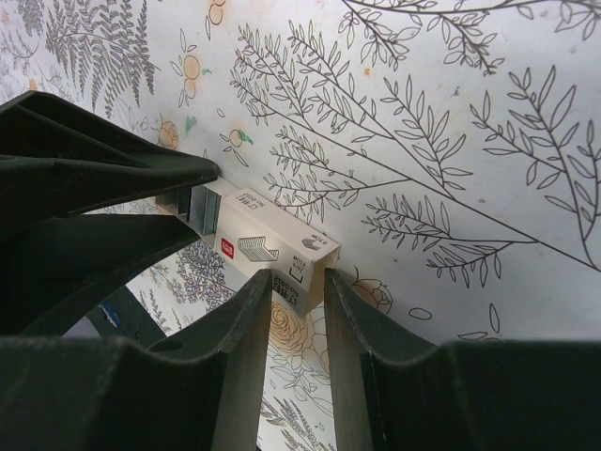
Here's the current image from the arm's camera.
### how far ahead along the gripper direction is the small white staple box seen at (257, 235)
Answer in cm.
approx. 1.5 centimetres

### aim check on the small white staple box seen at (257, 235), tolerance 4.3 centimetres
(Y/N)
Y

